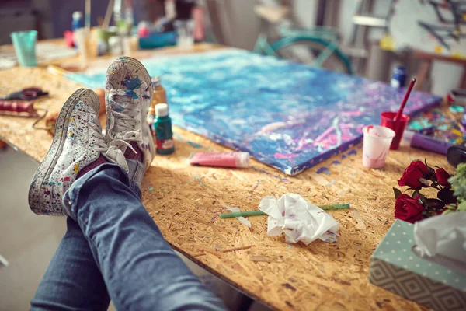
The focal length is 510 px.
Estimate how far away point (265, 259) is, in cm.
69.8
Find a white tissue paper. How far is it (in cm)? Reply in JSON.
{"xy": [298, 219], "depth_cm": 74.0}
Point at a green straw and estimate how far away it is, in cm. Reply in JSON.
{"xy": [262, 212], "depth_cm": 78.1}
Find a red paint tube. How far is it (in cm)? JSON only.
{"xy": [220, 159], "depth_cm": 90.9}
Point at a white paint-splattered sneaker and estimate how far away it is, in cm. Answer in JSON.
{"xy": [72, 152], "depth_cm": 80.4}
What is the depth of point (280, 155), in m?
0.925
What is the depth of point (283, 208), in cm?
76.0
